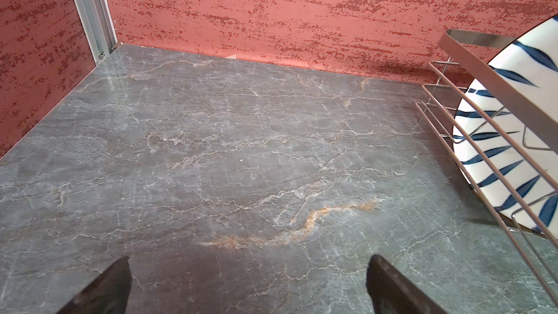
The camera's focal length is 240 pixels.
<question>Relative to my fingertips, how far to the side is the blue-dash plate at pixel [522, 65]?
[1] 11.4 inches to the right
[2] 11.4 inches to the left</question>
<answer>1</answer>
<question>How far should I advance the hand so its fingertips are level with the blue-dash plate?
[1] 4.8 inches
[2] 7.3 inches</question>
<answer>2</answer>
<question>For the gripper to line up with the blue-dash plate, what vertical move in the gripper frame is needed?
[1] 1.4 inches down
[2] 1.4 inches up</question>
<answer>2</answer>
